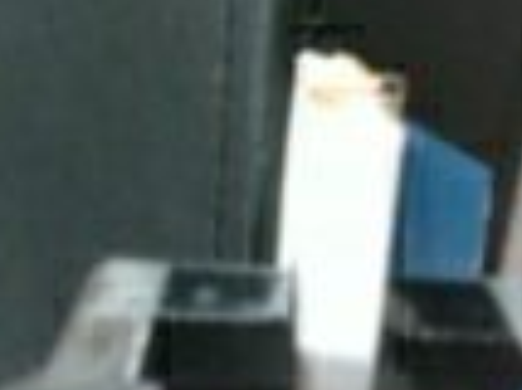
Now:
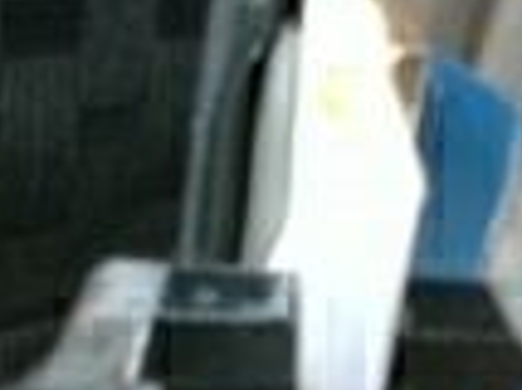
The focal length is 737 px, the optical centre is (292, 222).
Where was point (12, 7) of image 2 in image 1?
out of view
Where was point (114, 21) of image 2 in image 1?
out of view
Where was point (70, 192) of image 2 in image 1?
out of view
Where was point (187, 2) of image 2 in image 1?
out of view
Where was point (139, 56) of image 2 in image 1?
out of view
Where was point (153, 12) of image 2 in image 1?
out of view
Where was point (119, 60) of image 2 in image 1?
out of view
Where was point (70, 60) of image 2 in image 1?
out of view
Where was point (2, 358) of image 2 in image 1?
out of view
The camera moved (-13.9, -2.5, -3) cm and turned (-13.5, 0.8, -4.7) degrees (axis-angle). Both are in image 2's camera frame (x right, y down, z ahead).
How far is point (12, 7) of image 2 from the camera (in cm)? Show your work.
In image 1: out of view, so can't triangulate
Depth by eye ≈ 31.0 cm
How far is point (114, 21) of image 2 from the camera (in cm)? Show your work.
In image 1: out of view, so can't triangulate
Depth by eye ≈ 34.8 cm
